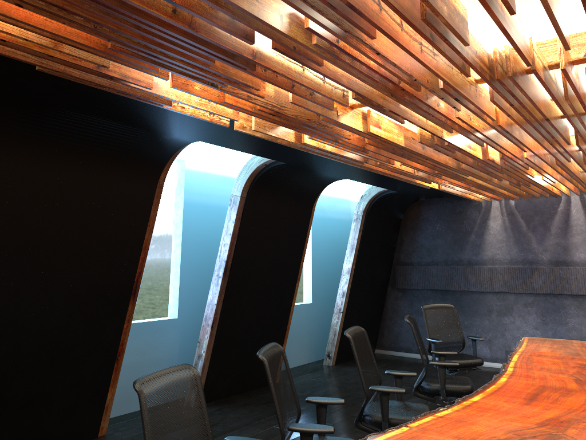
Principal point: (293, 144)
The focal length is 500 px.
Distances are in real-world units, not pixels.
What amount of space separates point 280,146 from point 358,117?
1336 mm

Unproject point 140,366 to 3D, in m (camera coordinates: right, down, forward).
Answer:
(-1.94, 2.83, 6.39)

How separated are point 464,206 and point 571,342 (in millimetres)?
3560

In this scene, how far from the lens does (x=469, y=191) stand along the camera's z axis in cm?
839

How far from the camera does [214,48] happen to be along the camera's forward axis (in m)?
2.66

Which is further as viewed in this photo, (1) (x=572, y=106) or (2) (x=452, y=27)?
(1) (x=572, y=106)

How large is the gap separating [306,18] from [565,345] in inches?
232

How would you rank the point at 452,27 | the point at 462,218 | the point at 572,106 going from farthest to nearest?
the point at 462,218 → the point at 572,106 → the point at 452,27

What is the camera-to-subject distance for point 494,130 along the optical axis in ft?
15.5

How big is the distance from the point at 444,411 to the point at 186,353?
449 centimetres

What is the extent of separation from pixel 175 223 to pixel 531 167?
15.8 feet

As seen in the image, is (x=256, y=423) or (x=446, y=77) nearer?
(x=446, y=77)

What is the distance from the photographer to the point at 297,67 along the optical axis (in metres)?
3.16

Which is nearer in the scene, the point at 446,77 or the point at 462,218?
the point at 446,77

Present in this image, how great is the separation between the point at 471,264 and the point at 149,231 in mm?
6462

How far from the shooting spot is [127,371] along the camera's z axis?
6.24 meters

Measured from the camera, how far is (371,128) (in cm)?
435

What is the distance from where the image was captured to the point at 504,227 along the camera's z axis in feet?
30.3

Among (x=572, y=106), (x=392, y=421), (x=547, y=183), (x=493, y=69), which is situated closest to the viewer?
(x=493, y=69)

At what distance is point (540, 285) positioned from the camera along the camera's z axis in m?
8.70

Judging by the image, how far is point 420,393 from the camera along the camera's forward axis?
5.40 m

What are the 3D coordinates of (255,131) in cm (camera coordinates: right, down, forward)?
(-34, -12, 449)

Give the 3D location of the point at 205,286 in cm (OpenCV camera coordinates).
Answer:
(-130, 211, 745)
